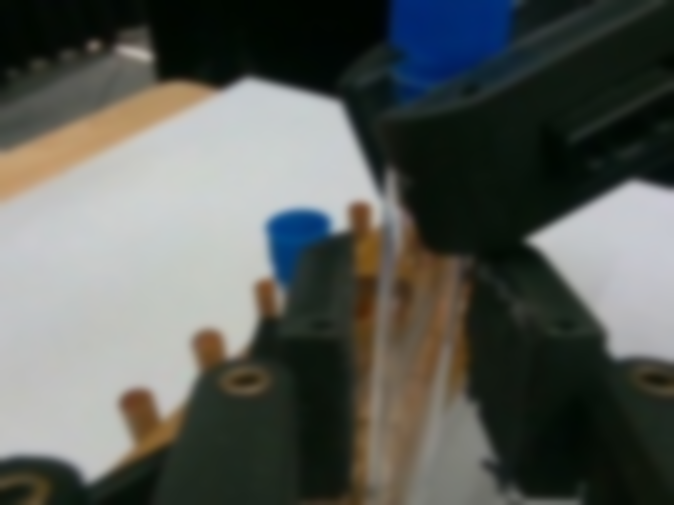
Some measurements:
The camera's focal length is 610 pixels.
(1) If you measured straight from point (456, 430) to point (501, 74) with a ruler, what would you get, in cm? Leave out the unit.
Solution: 20.4
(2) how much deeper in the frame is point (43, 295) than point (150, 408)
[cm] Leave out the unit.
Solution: 14.4
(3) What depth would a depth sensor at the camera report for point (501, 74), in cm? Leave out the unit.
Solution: 7.7
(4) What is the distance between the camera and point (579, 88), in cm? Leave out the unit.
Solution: 7.8
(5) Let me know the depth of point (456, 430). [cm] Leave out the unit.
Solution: 25.4
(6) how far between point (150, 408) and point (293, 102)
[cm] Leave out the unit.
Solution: 38.2
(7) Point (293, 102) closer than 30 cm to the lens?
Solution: no
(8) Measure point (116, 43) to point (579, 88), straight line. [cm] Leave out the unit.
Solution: 258.3
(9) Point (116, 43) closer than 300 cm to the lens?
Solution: yes
